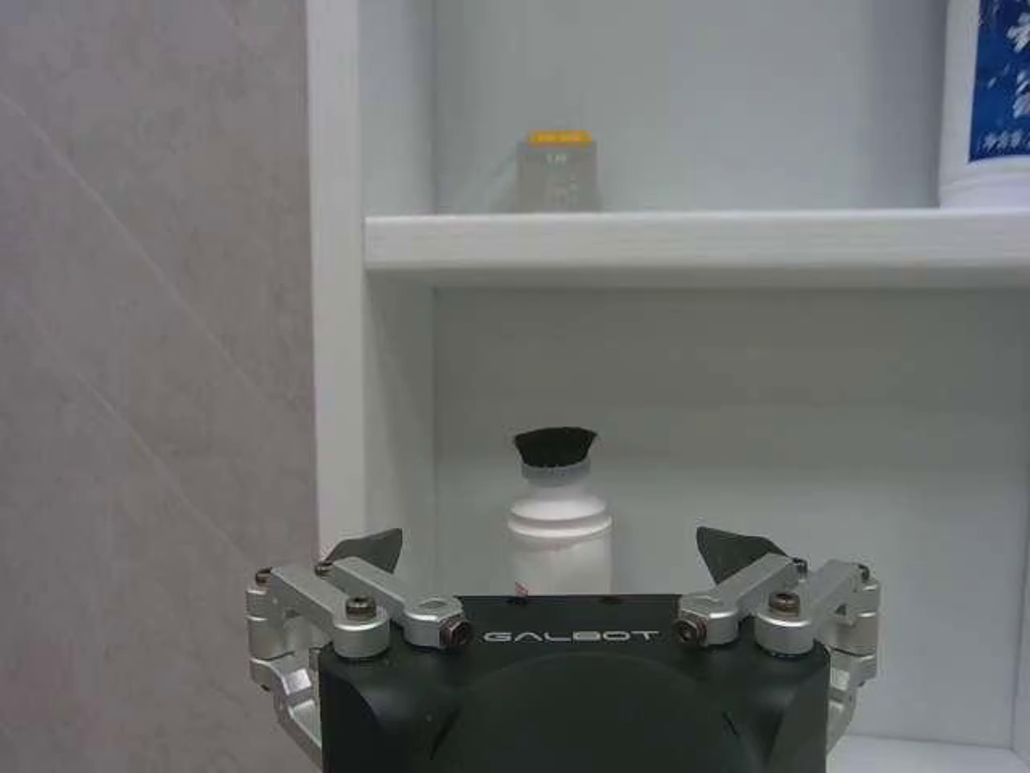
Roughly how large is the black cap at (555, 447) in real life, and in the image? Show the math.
Real size ≈ 2.7 cm
Edge pixels: (517, 447), (589, 447)
Apparent size = 589 - 517 = 72 px
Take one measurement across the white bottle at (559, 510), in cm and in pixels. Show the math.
Real size ≈ 3.5 cm
Edge pixels: (512, 510), (607, 510)
Apparent size = 607 - 512 = 95 px
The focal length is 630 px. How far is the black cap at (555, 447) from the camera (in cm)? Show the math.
Distance = focal length × real size / apparent size = 630 × 2.7 / 72 = 23.6 cm
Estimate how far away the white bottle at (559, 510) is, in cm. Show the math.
Distance = focal length × real size / apparent size = 630 × 3.5 / 95 = 23.2 cm
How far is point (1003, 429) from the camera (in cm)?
26.6
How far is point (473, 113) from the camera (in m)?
0.28
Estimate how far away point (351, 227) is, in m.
0.20
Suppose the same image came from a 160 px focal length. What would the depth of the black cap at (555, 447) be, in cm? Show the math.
Distance = focal length × real size / apparent size = 160 × 2.7 / 72 = 6.0 cm
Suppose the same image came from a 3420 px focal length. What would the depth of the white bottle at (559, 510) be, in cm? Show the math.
Distance = focal length × real size / apparent size = 3420 × 3.5 / 95 = 126.0 cm
